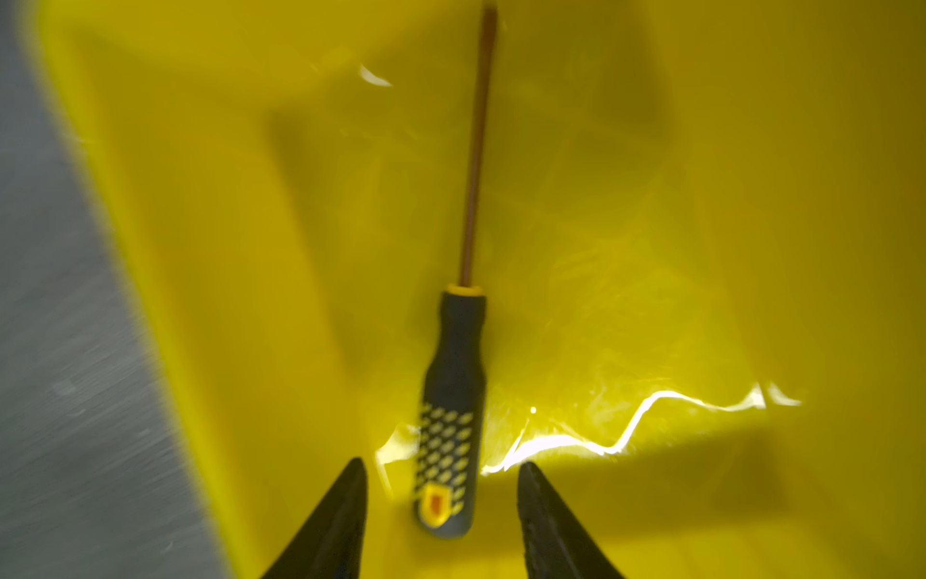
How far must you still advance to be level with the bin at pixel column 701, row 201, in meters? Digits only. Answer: 0.052
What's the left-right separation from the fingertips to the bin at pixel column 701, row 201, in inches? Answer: 3.4 to the right
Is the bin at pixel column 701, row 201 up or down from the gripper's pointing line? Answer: up
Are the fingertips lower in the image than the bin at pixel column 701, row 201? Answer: yes
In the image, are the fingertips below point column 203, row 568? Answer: no
